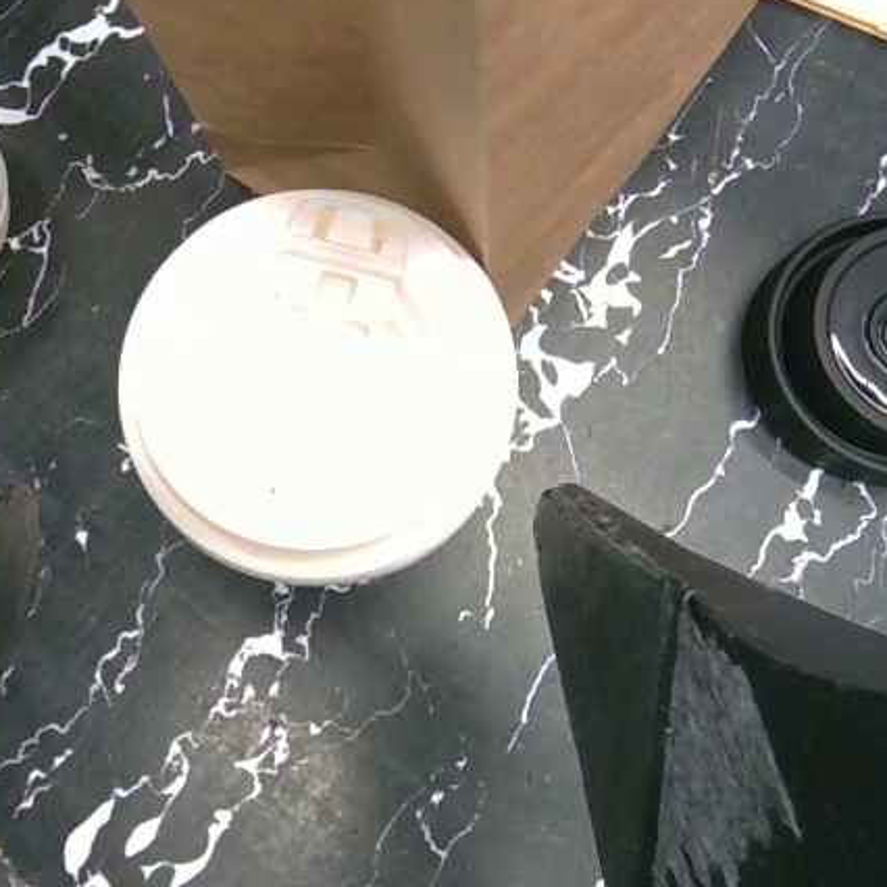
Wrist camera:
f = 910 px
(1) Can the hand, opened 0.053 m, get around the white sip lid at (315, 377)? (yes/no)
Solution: no
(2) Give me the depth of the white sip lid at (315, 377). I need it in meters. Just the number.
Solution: 0.193
